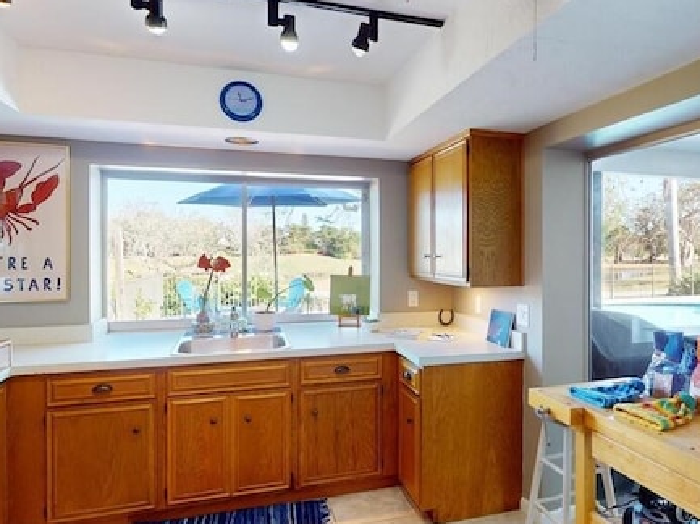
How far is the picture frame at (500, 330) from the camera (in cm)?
295.3
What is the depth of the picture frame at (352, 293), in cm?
346.7
